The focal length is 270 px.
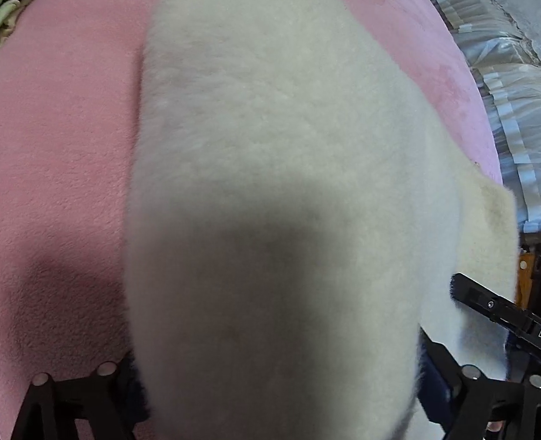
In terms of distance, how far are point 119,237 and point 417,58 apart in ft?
1.221

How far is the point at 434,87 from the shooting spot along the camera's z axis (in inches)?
10.53

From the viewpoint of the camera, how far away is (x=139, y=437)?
0.234 feet

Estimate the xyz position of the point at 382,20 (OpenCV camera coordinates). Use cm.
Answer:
(13.5, -25.7, 24.9)

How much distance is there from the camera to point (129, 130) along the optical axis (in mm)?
95

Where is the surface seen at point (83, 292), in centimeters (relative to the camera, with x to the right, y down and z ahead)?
(-6.8, 2.4, 7.8)

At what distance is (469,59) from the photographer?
756mm

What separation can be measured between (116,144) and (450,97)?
1.320 feet

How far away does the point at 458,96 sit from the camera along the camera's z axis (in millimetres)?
319

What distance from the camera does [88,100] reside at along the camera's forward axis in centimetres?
8.8

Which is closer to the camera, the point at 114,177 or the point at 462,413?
the point at 462,413

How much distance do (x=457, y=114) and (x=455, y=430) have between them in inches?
15.40

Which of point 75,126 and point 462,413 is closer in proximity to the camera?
point 462,413

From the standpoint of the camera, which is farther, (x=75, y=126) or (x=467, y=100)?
(x=467, y=100)

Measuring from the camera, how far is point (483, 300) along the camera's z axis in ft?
0.401

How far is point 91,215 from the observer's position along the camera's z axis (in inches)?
3.28

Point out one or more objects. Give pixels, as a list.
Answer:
- pink blanket [35,155]
- white fleece garment [287,190]

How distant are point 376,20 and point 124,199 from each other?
1.076 ft
